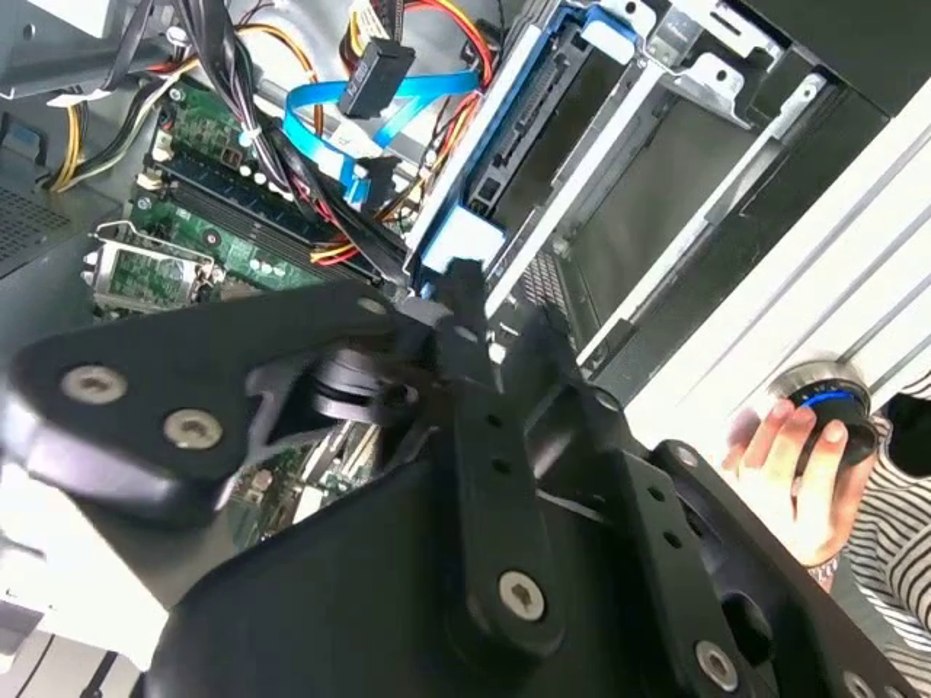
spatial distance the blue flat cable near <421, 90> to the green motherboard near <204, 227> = 19.5 centimetres
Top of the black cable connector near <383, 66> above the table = 18.0 centimetres
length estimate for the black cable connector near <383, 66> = 2.4 centimetres
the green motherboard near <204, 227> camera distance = 36.0 centimetres
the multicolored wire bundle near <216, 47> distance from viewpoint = 23.2 centimetres
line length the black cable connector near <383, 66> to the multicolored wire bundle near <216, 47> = 11.4 centimetres
